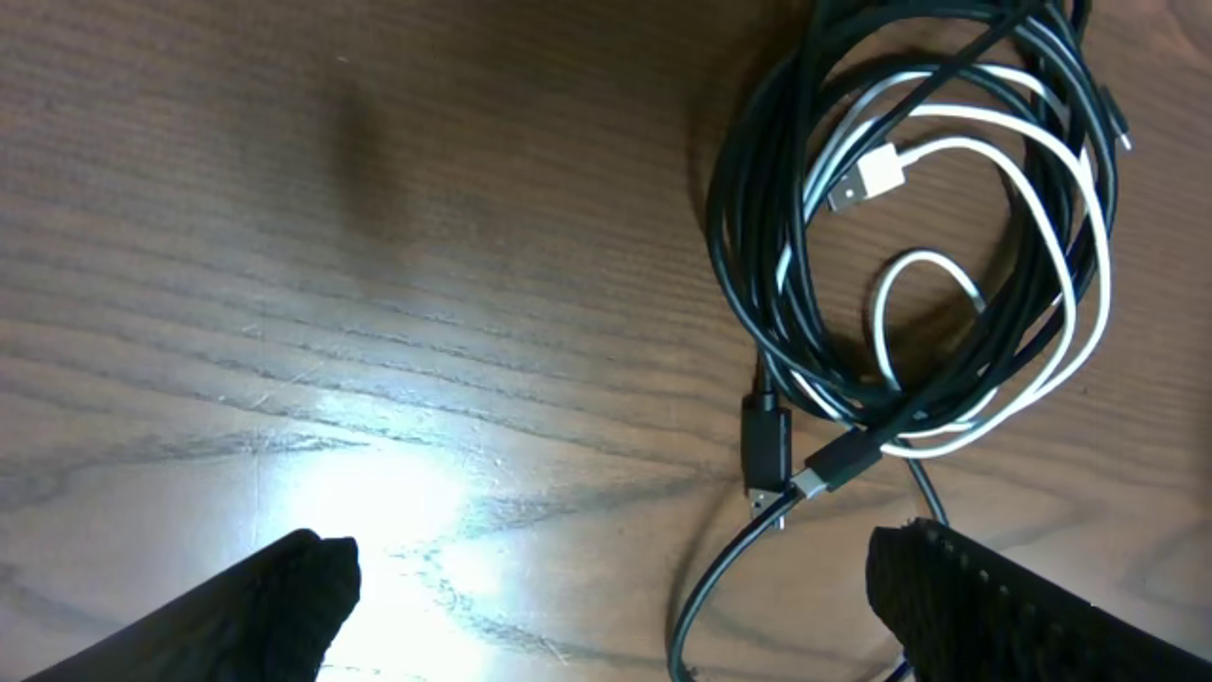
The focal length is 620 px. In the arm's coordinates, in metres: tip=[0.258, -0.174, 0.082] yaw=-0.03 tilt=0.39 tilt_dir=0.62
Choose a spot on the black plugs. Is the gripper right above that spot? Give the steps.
Black plugs: pixel (762, 449)
Spot straight below the gripper: (509, 390)
Error right in the image ≈ 0.080 m
Error up in the image ≈ -0.024 m
Image right, in the arm's axes = (cos(yaw), sin(yaw)) = (cos(-0.03), sin(-0.03)) = (1.000, -0.030)
Image up, in the arm's axes = (-sin(yaw), cos(yaw)) = (0.030, 1.000)
Move = error right × image right + error up × image up = 0.080 × (1.000, -0.030) + (-0.024) × (0.030, 1.000) = (0.079, -0.026) m
Goal = tip + move = (0.258, -0.174) + (0.079, -0.026) = (0.337, -0.200) m
Length of the move = √(0.079² + (-0.026)²) = 0.083 m
Lined up (within 0.02 m)? 0.083 ≥ 0.02, so no
